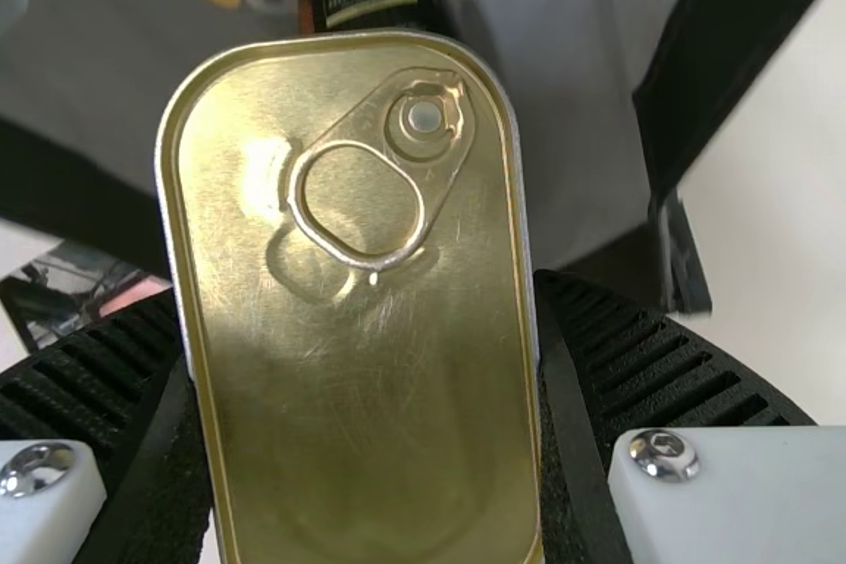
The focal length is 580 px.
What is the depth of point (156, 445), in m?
0.074
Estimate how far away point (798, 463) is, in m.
0.061
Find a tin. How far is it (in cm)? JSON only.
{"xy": [366, 397], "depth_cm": 8.9}
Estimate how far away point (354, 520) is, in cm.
9.0
